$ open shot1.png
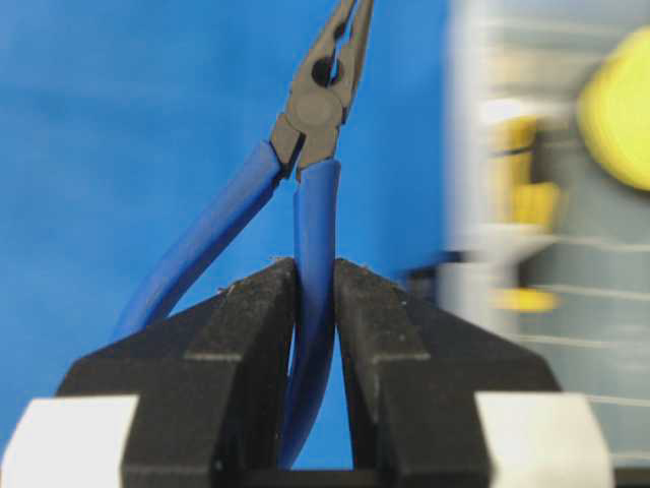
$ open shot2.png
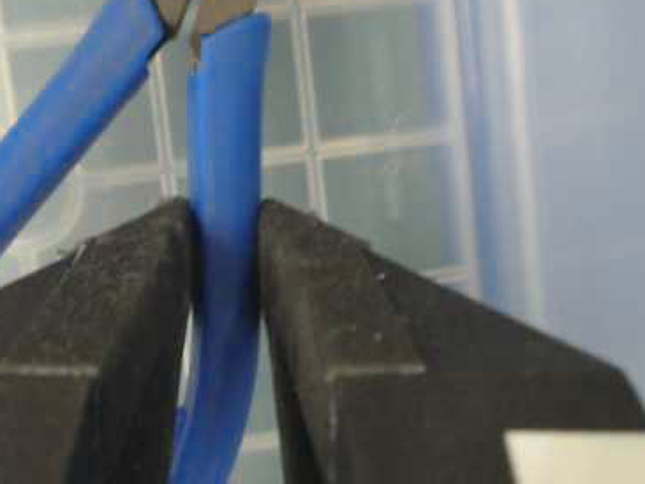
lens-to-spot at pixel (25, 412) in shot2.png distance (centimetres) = 8
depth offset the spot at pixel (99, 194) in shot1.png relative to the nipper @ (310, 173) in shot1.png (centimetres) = 17
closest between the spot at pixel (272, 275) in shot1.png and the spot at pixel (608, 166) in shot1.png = spot at pixel (272, 275) in shot1.png
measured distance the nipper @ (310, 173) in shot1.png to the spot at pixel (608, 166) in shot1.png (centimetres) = 21
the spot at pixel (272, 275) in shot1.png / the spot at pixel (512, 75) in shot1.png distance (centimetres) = 23
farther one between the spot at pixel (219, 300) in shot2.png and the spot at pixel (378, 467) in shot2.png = spot at pixel (219, 300) in shot2.png
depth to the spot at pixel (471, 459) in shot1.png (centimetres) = 7
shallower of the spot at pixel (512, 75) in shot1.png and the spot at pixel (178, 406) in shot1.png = spot at pixel (178, 406) in shot1.png
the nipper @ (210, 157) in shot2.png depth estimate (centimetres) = 14
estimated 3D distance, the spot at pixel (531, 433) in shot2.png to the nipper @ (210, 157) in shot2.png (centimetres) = 7
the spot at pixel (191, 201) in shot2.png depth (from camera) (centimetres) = 14
